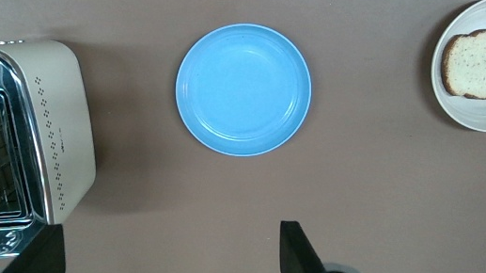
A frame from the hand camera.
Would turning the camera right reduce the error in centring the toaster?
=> no
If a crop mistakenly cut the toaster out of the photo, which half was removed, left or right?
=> left
